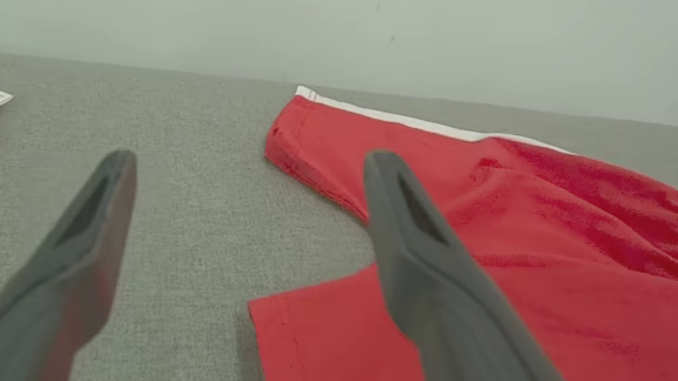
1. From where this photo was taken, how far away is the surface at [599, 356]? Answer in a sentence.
The surface at [599, 356] lies at roughly 314 mm from the camera.
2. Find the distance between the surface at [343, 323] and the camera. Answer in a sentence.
The range from the camera to the surface at [343, 323] is 261 mm.
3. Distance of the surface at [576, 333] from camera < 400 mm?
yes
